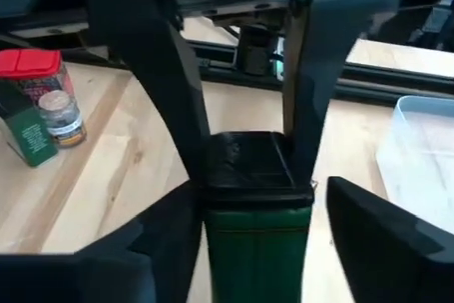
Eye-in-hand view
I need the length of the small jar at (x=59, y=111). Give it in centimetres.
Answer: 6.3 cm
How far does the small jar at (x=59, y=111) lie from the point of view of this shot in centimetres?
Answer: 33.8 cm
